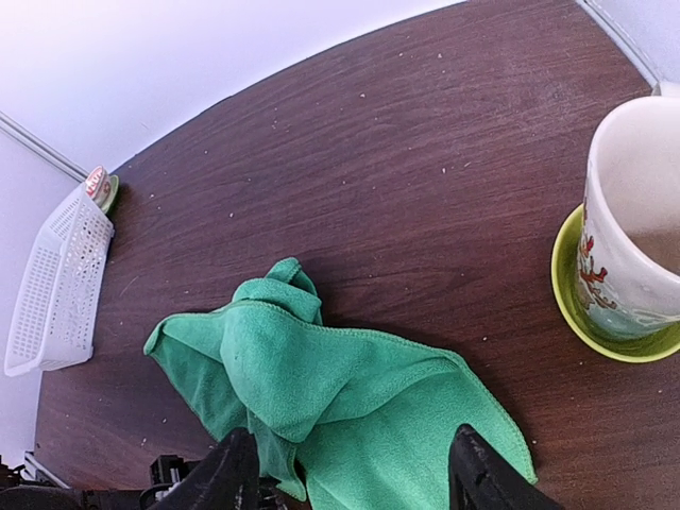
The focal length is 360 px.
farther one between point 367,134 and point 383,223	Point 367,134.
farther one between point 523,163 and point 166,479	Point 523,163.
farther one between point 489,214 and point 268,208	Point 268,208.
